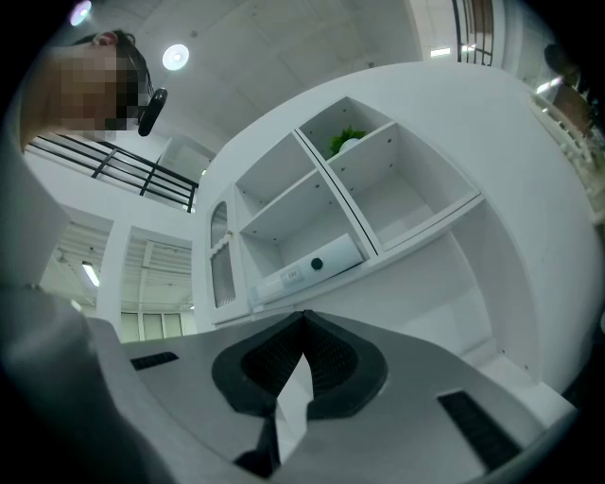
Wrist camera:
Can I get the width of the white box?
1) 126mm
2) 67mm
3) 35mm

2

Find the depth of the white box.
1) 153mm
2) 310mm

2

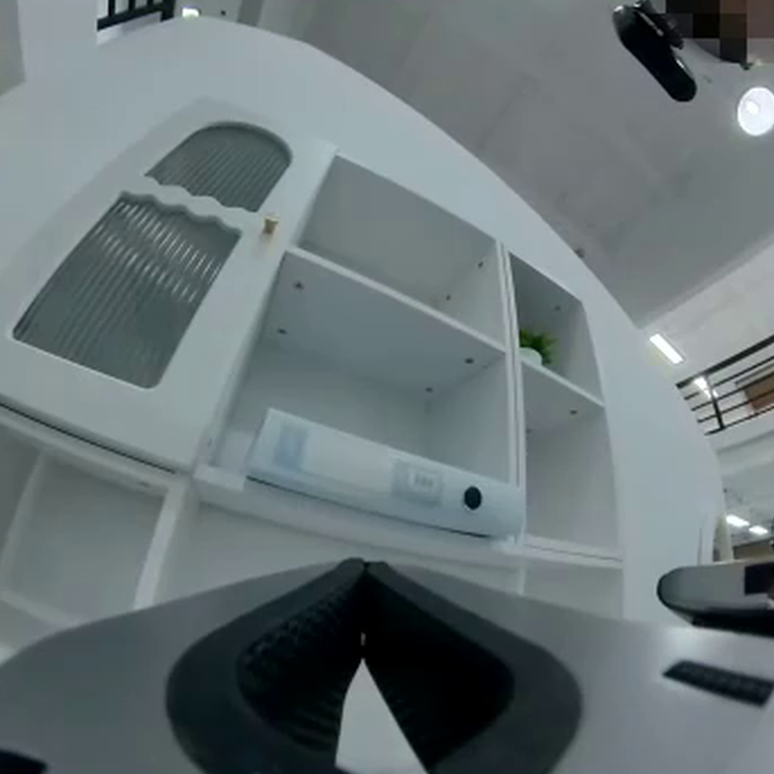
Find the depth of the white box.
1) 671mm
2) 152mm
3) 320mm

3

